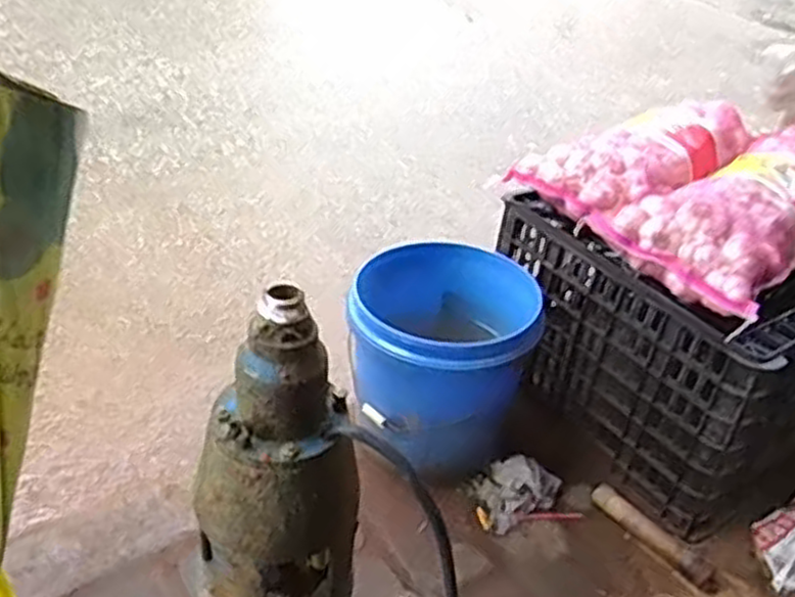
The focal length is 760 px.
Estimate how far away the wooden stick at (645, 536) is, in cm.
103.5
